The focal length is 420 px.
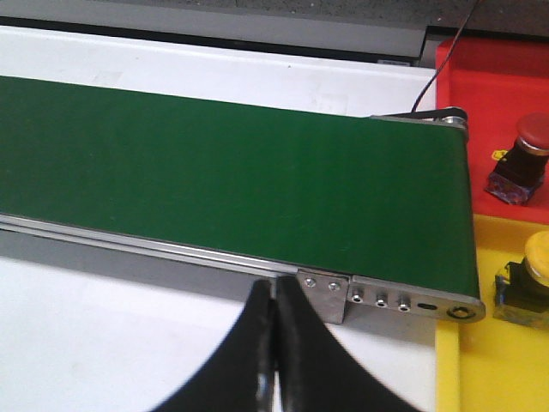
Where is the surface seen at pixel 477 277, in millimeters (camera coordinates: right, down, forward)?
(127, 50, 262)

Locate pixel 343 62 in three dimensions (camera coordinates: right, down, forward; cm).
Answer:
(8.9, -16.5, 52.4)

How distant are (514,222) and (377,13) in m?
0.268

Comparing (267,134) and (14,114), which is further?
(14,114)

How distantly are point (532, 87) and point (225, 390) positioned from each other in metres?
0.525

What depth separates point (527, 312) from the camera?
0.292 metres

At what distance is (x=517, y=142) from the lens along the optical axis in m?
0.338

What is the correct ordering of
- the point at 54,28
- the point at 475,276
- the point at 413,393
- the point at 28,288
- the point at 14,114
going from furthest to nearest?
the point at 54,28 → the point at 14,114 → the point at 28,288 → the point at 413,393 → the point at 475,276

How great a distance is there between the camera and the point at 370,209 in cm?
29.5

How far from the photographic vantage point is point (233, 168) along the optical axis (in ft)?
1.065

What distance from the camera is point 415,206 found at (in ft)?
0.969

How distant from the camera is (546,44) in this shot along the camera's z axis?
1.496 ft

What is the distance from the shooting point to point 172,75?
52.3 centimetres

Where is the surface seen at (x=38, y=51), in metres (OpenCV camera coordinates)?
(-0.312, -0.192, 0.569)

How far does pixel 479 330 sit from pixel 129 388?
0.252 meters

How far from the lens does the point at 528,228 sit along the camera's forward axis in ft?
1.083

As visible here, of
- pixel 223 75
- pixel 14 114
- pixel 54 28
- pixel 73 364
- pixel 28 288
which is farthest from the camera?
pixel 54 28

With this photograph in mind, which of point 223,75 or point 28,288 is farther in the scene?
point 223,75

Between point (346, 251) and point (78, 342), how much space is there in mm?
210

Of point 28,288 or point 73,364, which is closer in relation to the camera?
point 73,364

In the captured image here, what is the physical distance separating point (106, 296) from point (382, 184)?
233 millimetres

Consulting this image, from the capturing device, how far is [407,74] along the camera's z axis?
1.646 feet

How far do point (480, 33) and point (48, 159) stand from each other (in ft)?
1.468
